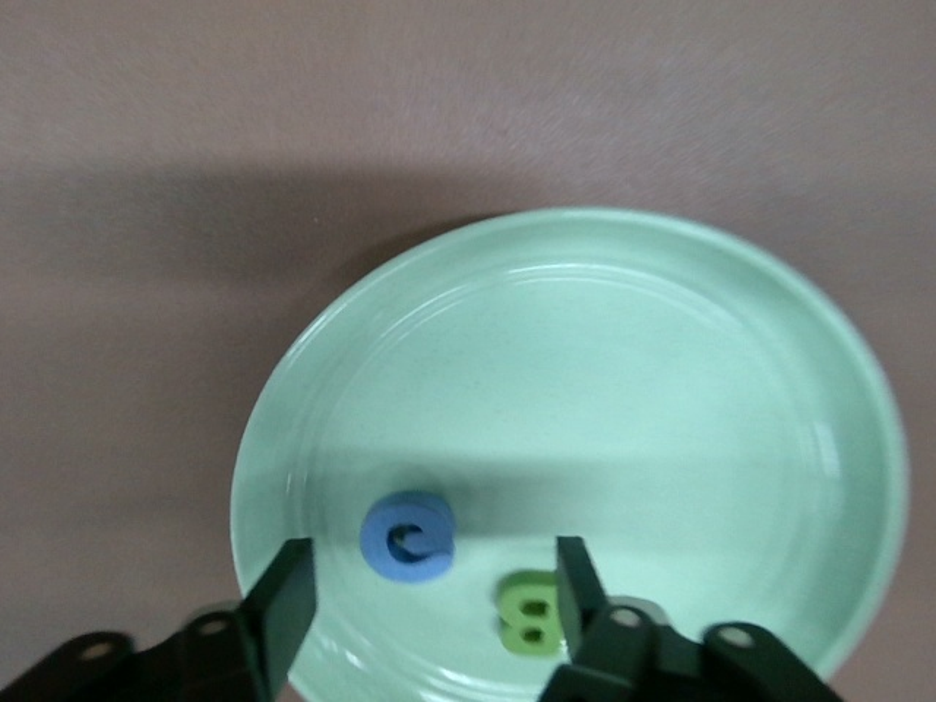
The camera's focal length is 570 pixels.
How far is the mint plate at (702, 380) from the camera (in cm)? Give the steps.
Actual span: about 18.9 cm
Edges: (232, 479), (900, 428)
Span in pixels = sqrt((900 - 232)^2 + (479 - 428)^2) = 670 px
Depth = focal length * actual span / span in pixels = 570 * 18.9 / 670 = 16.1 cm
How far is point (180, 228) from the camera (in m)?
0.164
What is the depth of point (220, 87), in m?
0.153
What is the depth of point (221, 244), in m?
0.165
